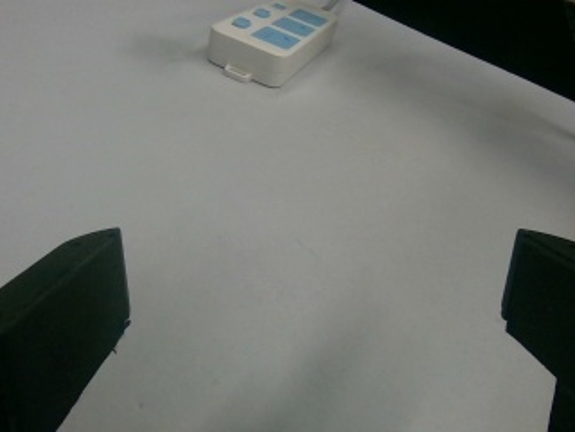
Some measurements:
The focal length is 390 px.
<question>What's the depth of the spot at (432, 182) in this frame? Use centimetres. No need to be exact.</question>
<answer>28 cm</answer>
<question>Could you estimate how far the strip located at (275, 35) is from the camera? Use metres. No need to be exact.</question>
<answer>0.33 m</answer>
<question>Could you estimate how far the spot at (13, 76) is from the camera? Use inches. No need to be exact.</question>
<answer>10 in</answer>
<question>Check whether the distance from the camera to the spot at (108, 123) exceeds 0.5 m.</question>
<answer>no</answer>
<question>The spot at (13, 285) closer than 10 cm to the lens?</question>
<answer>yes</answer>
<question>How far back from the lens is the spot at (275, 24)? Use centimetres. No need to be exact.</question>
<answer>35 cm</answer>
